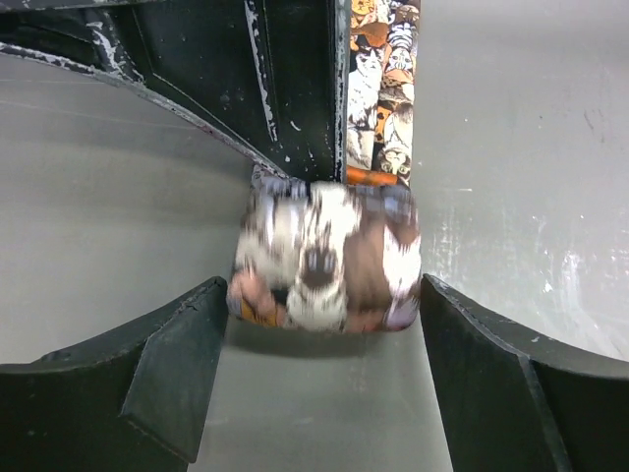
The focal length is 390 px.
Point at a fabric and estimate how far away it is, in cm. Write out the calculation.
Location: (328, 258)
Endpoints: (238, 245), (420, 266)
Span in pixels = √((420 − 238)² + (266 − 245)²) = 183 px
Actual span ≈ 5.8 cm
Depth = focal length × actual span / span in pixels = 390 × 5.8 / 183 = 12.4 cm
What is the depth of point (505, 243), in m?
0.166
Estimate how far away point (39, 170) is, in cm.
16.3
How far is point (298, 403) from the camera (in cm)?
14.5
